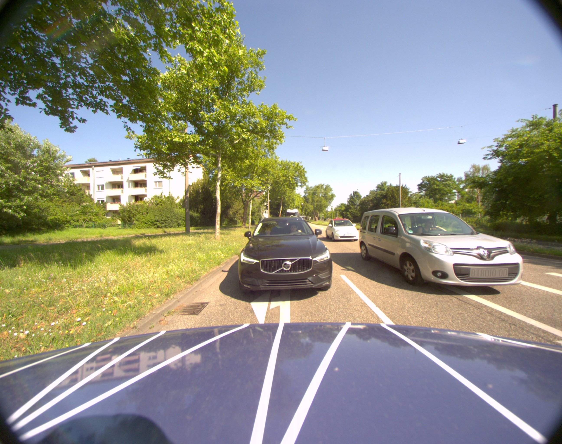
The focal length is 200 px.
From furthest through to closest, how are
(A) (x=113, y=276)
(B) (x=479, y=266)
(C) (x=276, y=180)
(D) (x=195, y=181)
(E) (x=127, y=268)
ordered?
1. (D) (x=195, y=181)
2. (C) (x=276, y=180)
3. (E) (x=127, y=268)
4. (A) (x=113, y=276)
5. (B) (x=479, y=266)

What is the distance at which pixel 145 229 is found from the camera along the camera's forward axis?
80.3ft

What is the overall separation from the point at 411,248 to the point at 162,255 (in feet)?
28.6

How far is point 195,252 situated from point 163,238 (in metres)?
7.54

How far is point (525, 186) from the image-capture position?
1518 cm

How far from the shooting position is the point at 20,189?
15.2m

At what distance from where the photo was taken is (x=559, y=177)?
12.1 meters

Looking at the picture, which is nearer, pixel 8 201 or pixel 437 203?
pixel 8 201

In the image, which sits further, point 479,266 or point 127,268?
point 127,268

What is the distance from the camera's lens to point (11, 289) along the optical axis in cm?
417

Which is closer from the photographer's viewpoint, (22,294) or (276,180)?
(22,294)

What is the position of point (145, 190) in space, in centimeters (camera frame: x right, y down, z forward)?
(-2542, -621, 3668)

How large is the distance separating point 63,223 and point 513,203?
40.4m

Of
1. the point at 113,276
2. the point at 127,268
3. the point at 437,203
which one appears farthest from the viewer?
the point at 437,203

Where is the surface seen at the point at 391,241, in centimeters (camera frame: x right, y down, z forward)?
(285, 46, 515)

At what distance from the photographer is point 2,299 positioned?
374 cm

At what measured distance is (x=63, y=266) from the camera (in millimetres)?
6065

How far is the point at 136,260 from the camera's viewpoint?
729 centimetres

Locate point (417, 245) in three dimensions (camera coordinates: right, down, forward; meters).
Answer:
(2.97, 0.45, 4.32)

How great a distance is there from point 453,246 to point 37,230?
98.9 feet

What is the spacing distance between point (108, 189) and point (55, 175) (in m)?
28.6

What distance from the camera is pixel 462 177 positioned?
52.7 m

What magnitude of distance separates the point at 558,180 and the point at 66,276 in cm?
2374
